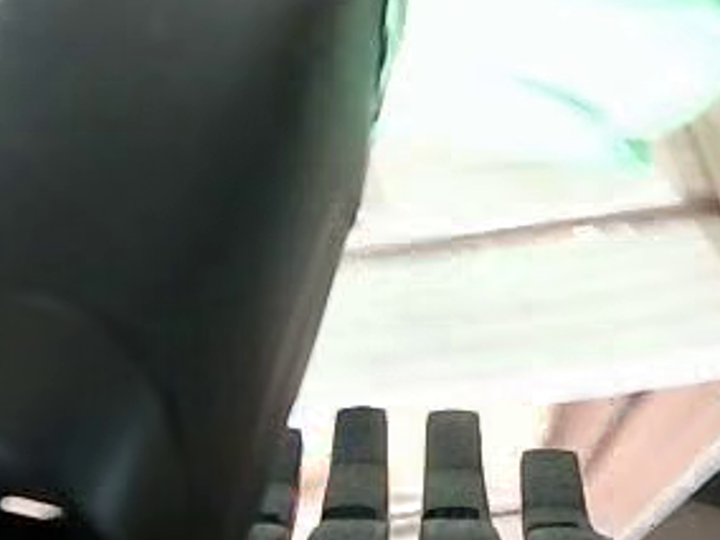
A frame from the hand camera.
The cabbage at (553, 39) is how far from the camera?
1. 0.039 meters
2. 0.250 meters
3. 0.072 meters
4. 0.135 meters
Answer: 2. 0.250 meters
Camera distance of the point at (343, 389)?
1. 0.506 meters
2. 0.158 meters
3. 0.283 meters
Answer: 3. 0.283 meters
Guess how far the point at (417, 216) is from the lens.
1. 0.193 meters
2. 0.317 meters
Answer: 2. 0.317 meters
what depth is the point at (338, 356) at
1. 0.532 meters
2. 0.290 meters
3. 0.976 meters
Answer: 2. 0.290 meters
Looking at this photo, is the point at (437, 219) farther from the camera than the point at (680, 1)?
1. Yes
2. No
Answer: 1. Yes
